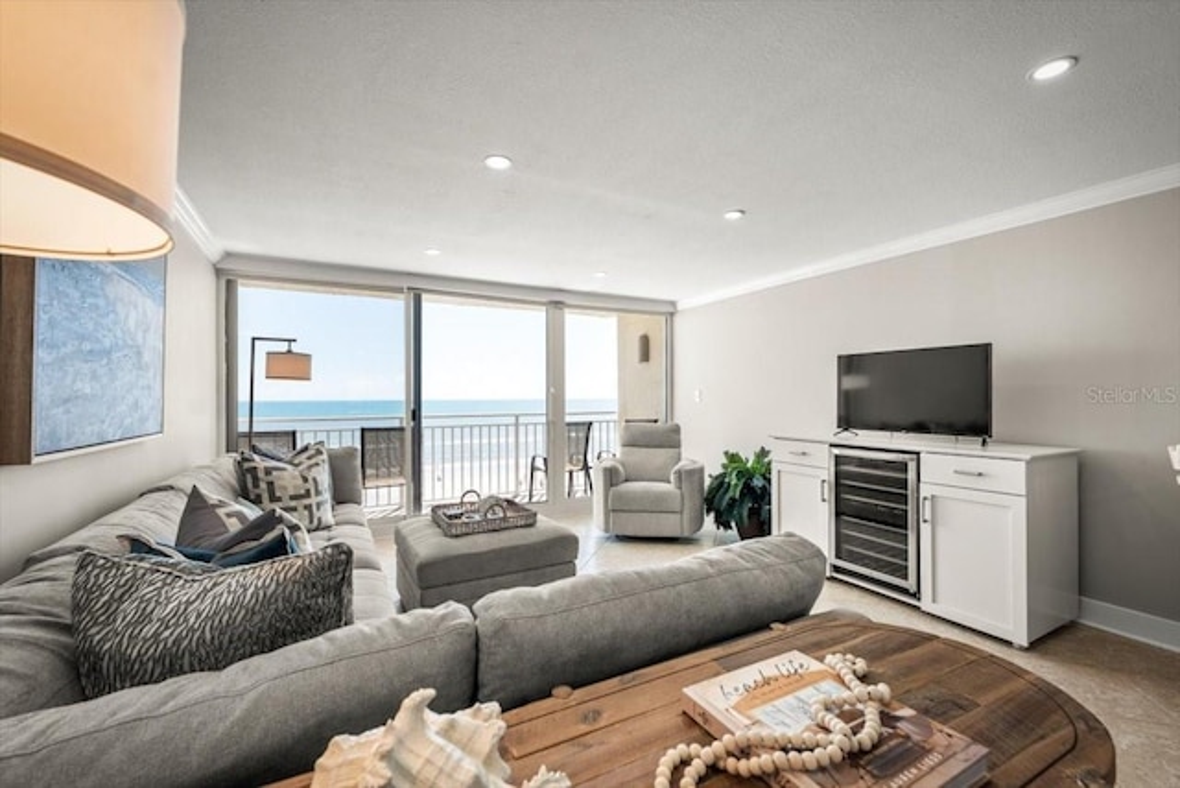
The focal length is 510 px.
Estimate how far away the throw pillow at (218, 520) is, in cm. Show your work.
Edge pixels: (190, 488), (261, 513)
Actual size ≈ 23.3 cm
Size in pixels = sqrt((261 - 190)^2 + (513 - 488)^2) = 75 px
Distance = focal length * actual size / size in pixels = 510 * 23.3 / 75 = 158.4 cm
